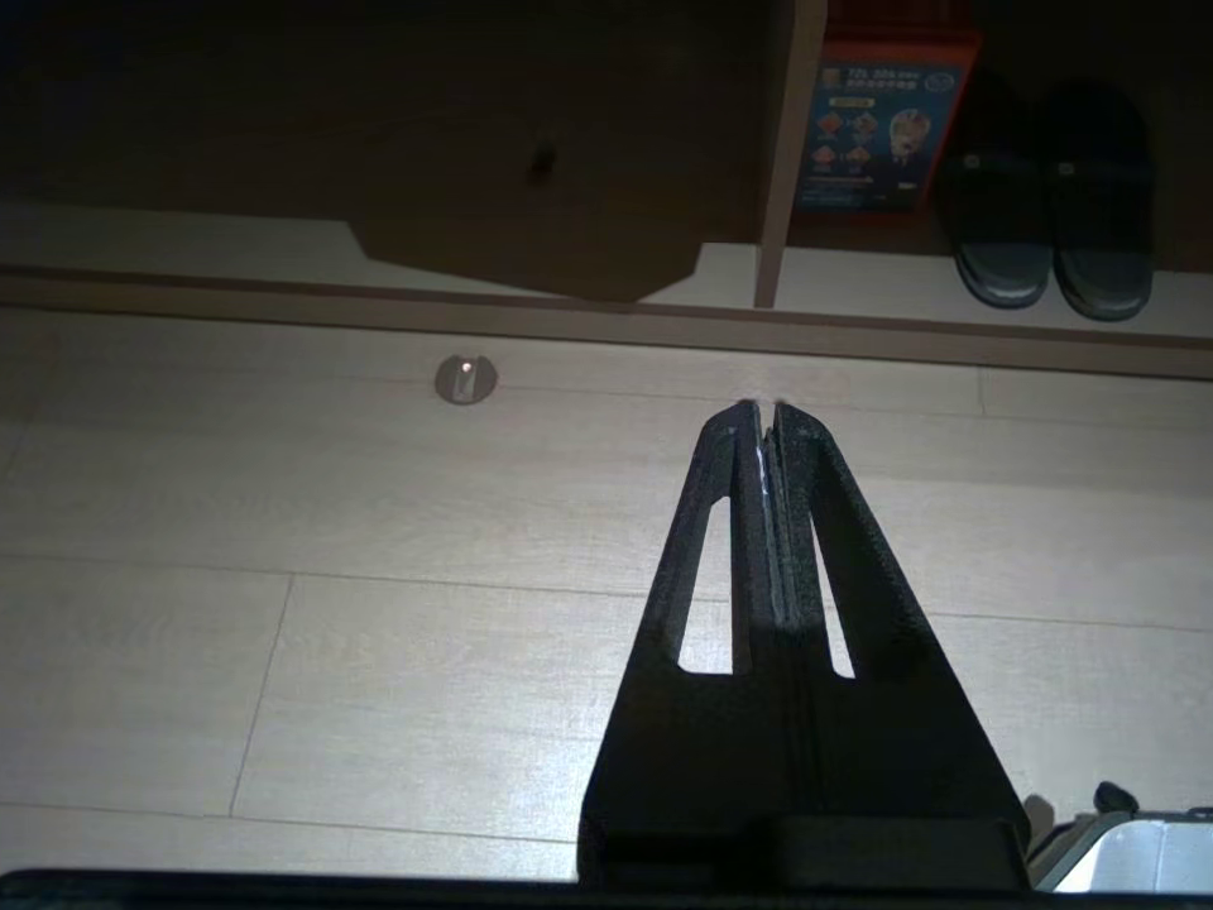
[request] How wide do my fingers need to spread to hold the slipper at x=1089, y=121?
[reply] about 10.3 centimeters
